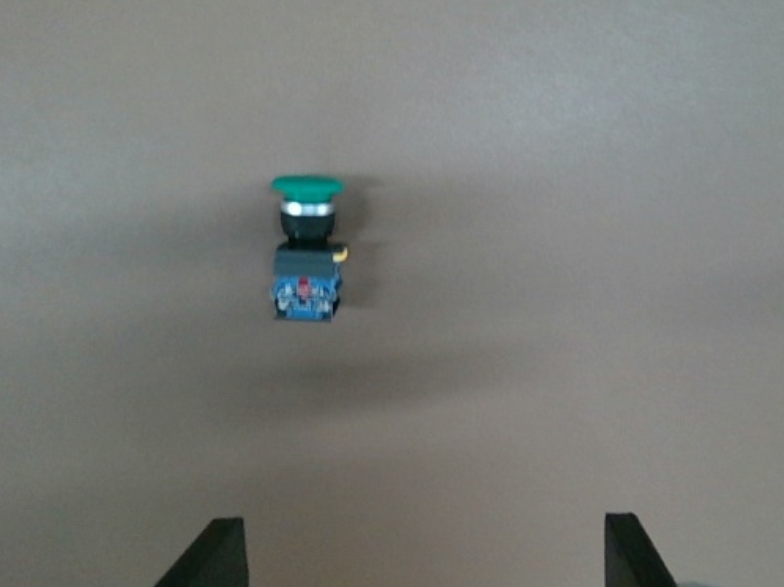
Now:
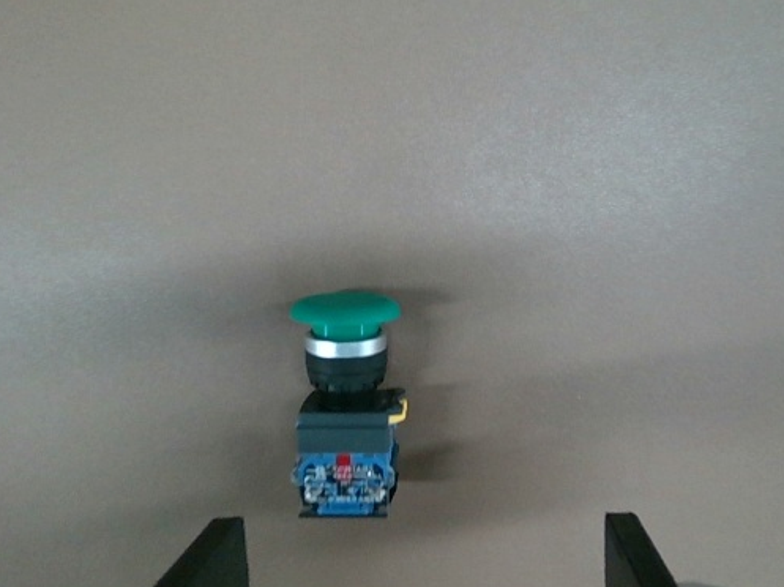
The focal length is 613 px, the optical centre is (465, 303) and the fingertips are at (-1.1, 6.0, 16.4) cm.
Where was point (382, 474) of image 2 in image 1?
[328, 292]
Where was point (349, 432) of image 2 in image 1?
[308, 264]
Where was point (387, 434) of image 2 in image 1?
[333, 268]
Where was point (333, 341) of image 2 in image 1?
[299, 203]
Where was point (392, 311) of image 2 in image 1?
[338, 186]
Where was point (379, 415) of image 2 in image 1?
[328, 254]
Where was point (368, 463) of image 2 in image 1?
[319, 285]
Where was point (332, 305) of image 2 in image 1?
[298, 181]
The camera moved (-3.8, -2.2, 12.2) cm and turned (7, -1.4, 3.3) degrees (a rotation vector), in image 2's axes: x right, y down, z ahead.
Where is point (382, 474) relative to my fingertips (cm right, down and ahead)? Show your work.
In image 1: (328, 292)
Lens distortion: small
Without the rotation = (328, 292) rotated by (-7, 1.4, -3.3) degrees = (345, 374)
Shift in y = 374 - 474 = -100 px
Pixels from centre = 374 - 303 = 71 px
Depth = (focal length * move down - pixels from centre * move ahead) / shift = (613 * (-2.2) - 71 * 12.2) / (-100) = (-1348.6 - 866.2) / (-100) = -2214.8 / (-100) = 22.1 cm
Right of the camera = (x - centre x) * depth / focal length = (382 - 465) * 22.1 / 613 = -3.0 cm
Down from the camera = (y - centre y) * depth / focal length = (474 - 303) * 22.1 / 613 = 6.2 cm
From the fingertips = (right, down, depth) - fingertips = (-3.0, 6.2, 22.1) - (-1.1, 6.0, 16.4) = (-1.9, 0.2, 5.7) cm
Between the fingers? no
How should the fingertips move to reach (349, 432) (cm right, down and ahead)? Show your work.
In image 1: (308, 264)
Lens distortion: small
Without the rotation = (308, 264) rotated by (-7, 1.4, -3.3) degrees = (324, 348)
Shift in y = 348 - 432 = -84 px
Pixels from centre = 348 - 303 = 45 px
Depth = (focal length * move down - pixels from centre * move ahead) / shift = (613 * (-2.2) - 45 * 12.2) / (-84) = (-1348.6 - 549) / (-84) = -1897.6 / (-84) = 22.6 cm
Right of the camera = (x - centre x) * depth / focal length = (349 - 465) * 22.6 / 613 = -4.3 cm
Down from the camera = (y - centre y) * depth / focal length = (432 - 303) * 22.6 / 613 = 4.8 cm
From the fingertips = (right, down, depth) - fingertips = (-4.3, 4.8, 22.6) - (-1.1, 6.0, 16.4) = (-3.2, -1.2, 6.2) cm
Between the fingers? no
